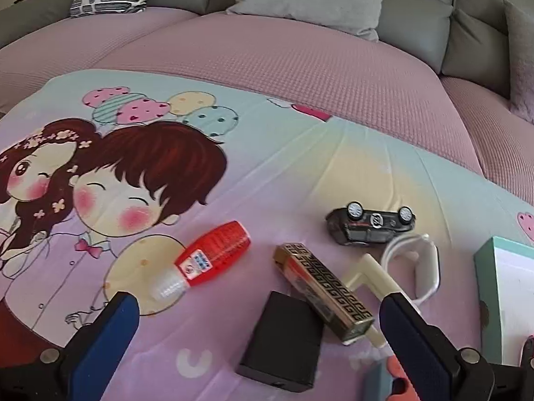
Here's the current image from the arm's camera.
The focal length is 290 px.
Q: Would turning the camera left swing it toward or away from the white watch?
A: Away from
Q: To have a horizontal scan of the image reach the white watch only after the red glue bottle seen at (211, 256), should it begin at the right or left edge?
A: Left
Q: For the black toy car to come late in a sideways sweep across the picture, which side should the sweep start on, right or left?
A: Left
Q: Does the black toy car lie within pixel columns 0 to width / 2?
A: No
